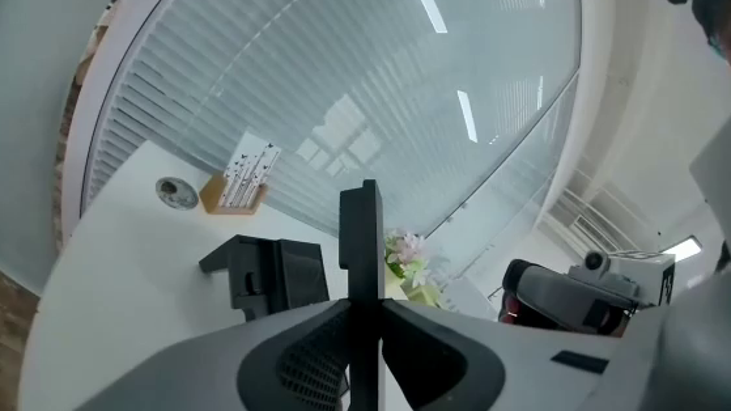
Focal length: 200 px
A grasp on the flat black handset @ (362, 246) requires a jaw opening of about 0.026 meters.
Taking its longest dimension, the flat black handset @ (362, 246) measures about 0.067 meters.
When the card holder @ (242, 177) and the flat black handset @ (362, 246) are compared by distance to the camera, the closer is the flat black handset.
